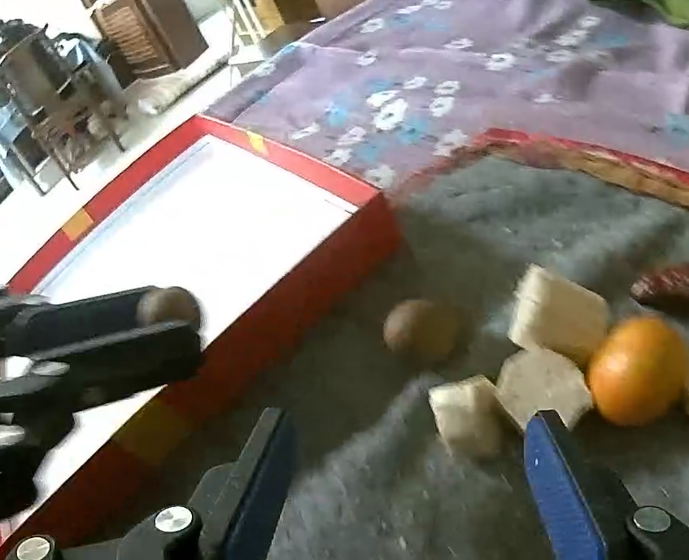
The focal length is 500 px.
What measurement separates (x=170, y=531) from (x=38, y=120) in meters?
3.27

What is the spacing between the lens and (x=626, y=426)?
0.13 meters

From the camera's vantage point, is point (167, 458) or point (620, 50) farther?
point (620, 50)

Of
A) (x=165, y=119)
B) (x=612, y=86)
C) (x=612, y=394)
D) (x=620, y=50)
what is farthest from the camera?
(x=165, y=119)

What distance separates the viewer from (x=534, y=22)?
0.34m

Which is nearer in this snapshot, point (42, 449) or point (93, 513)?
point (42, 449)

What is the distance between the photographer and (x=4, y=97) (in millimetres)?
2359

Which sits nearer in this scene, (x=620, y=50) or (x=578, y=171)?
(x=578, y=171)

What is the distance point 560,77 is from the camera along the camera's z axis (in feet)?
0.89

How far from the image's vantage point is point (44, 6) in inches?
136.81

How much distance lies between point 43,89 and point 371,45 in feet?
9.30

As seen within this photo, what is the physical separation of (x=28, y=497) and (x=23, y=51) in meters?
3.04

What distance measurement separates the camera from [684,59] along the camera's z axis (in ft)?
0.78

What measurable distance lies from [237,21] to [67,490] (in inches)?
89.22

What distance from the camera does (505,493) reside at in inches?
5.39

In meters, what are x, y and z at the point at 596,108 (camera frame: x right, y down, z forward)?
(0.133, -0.094, 0.235)

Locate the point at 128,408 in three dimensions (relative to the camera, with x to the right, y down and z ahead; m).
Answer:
(-0.105, 0.060, 0.222)

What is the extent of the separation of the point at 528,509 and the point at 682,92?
0.771 ft

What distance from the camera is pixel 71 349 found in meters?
0.12

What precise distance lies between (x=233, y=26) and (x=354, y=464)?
230.2cm

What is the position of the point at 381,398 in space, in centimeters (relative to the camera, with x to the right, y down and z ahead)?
(1.3, 4.2, 17.6)

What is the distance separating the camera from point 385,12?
0.46m

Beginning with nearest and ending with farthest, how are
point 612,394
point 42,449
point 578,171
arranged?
point 42,449 → point 612,394 → point 578,171
